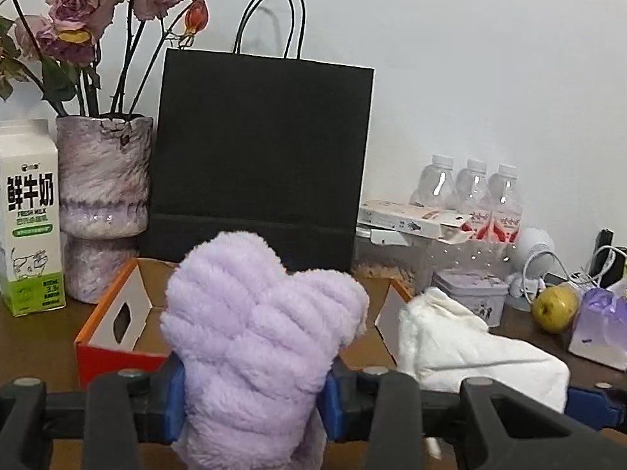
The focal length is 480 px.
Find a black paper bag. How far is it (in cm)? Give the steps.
Location: (261, 154)
Edges: (158, 115), (367, 141)
Apparent span = √((367 − 158)² + (141 − 115)²) = 211 px
Actual span ≈ 25.1 cm
Distance from the camera = focal length × actual span ÷ apparent span = 480 × 25.1 ÷ 211 = 57.1 cm
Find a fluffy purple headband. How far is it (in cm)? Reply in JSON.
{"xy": [257, 339], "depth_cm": 12.3}
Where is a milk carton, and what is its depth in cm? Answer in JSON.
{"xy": [27, 218], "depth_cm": 51.7}
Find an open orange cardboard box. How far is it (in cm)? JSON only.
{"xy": [114, 329], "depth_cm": 44.9}
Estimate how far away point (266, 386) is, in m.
0.116
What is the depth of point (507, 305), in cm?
70.3
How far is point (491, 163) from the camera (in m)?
0.701
